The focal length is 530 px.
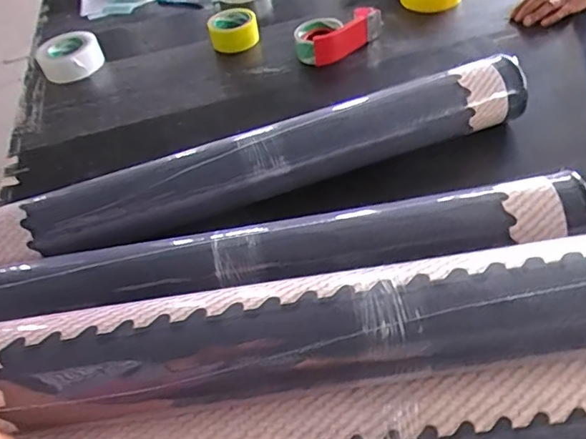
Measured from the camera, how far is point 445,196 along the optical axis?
0.587 meters

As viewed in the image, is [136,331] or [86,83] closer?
[136,331]

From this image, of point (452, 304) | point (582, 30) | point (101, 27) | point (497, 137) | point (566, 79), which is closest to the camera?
point (452, 304)

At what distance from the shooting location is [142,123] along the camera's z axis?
0.952 metres

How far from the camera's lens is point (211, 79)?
99.6cm

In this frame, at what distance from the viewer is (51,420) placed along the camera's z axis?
16.86 inches

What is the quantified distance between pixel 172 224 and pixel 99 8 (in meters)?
0.715

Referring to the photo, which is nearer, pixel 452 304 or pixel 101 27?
pixel 452 304

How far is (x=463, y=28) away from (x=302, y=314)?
0.796 meters

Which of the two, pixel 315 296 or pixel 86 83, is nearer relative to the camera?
pixel 315 296

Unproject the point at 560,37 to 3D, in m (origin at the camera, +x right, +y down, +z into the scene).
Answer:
(0.508, -0.346, 1.012)

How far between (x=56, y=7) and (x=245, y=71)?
25.68 inches

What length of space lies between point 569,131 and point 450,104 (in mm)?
190

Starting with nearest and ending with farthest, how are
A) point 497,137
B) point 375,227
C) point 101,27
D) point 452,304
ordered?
point 452,304, point 375,227, point 497,137, point 101,27

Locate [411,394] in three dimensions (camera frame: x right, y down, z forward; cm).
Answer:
(10.1, 14.9, 45.2)

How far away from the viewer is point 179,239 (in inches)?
23.91

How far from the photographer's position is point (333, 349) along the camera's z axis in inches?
16.37

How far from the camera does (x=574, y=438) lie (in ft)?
1.465

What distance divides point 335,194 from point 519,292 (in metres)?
0.391

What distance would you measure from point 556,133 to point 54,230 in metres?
0.718

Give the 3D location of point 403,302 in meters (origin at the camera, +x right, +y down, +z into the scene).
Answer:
(0.088, 0.066, 0.420)

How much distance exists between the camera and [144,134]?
3.050 feet

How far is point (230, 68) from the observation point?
3.310ft
